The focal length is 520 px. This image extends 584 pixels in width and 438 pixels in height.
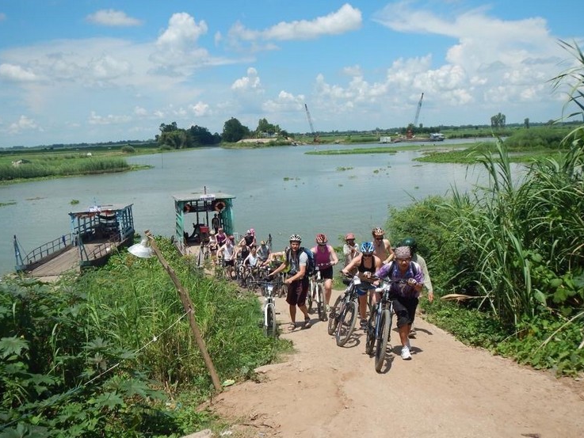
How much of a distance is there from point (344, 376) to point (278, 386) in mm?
724

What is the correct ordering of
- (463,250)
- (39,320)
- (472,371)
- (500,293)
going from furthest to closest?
(463,250) → (500,293) → (472,371) → (39,320)

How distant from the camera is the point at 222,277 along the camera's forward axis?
11.2 m

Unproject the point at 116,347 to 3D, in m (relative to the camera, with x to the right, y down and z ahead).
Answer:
(-1.89, 1.39, 5.63)

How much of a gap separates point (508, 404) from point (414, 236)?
6110mm

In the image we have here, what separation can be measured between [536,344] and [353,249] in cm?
374

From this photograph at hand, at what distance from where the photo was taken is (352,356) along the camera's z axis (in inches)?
254

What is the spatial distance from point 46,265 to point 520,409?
59.0 feet

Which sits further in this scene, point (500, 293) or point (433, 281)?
point (433, 281)

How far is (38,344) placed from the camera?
479 cm

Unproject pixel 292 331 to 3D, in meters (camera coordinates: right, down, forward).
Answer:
(0.01, 1.74, 8.09)

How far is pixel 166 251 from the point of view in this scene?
15804 millimetres

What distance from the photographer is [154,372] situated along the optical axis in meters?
6.14

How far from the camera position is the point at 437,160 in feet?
197

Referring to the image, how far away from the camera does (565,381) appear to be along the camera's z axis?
5.36 meters

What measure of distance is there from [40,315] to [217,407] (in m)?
1.94

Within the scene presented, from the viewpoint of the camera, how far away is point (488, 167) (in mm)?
7410

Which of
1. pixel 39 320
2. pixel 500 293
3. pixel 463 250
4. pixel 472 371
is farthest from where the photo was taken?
pixel 463 250

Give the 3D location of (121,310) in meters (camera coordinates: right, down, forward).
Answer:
(-1.97, 1.06, 6.04)

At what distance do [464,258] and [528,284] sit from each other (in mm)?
2112

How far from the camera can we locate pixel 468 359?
6.22 m

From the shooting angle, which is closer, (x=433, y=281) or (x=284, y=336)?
(x=284, y=336)

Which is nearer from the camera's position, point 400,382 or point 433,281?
point 400,382
